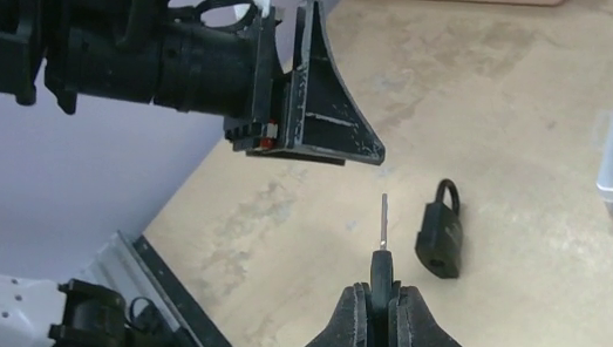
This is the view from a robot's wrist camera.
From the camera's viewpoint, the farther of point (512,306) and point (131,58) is point (512,306).
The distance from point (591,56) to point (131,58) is 16.8 inches.
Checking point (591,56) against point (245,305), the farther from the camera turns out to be point (245,305).
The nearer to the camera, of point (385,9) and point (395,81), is point (395,81).
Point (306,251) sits 22.6 inches from the camera.
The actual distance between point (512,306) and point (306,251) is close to 9.7 inches.
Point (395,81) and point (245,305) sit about 12.9 inches from each other.
